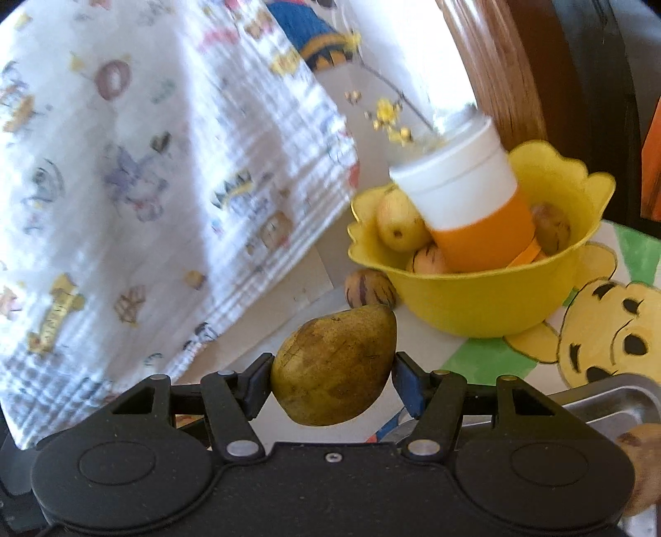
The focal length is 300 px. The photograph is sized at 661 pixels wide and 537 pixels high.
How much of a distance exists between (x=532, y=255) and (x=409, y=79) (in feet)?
0.821

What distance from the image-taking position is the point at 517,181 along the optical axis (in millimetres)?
178

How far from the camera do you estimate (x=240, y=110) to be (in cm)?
20.3

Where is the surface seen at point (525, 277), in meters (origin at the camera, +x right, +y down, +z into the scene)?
(0.105, -0.004, 0.146)

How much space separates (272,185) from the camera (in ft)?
0.767

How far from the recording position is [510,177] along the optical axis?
0.562 feet

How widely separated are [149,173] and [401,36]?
0.311 metres

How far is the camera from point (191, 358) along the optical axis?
0.795 ft

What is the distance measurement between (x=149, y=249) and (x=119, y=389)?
12.1 cm

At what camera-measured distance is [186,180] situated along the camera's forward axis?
209 mm

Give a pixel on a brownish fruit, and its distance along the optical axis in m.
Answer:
(334, 365), 0.115 m

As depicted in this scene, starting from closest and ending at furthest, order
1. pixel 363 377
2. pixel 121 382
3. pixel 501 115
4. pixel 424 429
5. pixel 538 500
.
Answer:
pixel 538 500
pixel 424 429
pixel 363 377
pixel 121 382
pixel 501 115

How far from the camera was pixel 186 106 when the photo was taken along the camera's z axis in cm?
18.8

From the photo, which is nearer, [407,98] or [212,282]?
[212,282]

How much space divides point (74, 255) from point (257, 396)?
16.9 centimetres

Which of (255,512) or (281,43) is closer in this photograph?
(255,512)

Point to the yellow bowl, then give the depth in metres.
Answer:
(474, 301), 0.174 metres

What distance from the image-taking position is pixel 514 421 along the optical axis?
0.060 metres

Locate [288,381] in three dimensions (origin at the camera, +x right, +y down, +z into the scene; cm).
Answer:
(-1.7, 3.8, 11.5)
